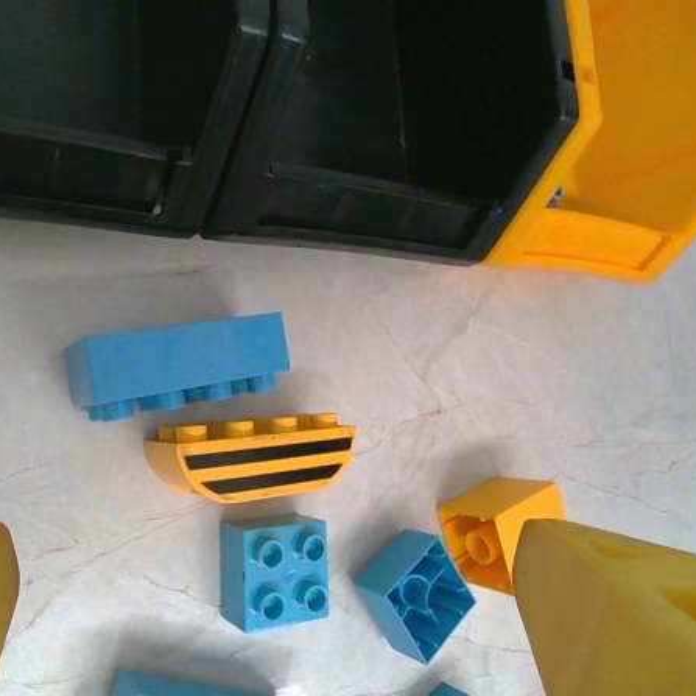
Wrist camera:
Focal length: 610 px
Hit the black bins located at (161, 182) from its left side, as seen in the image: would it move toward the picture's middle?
yes
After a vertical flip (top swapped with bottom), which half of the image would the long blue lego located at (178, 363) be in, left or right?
left
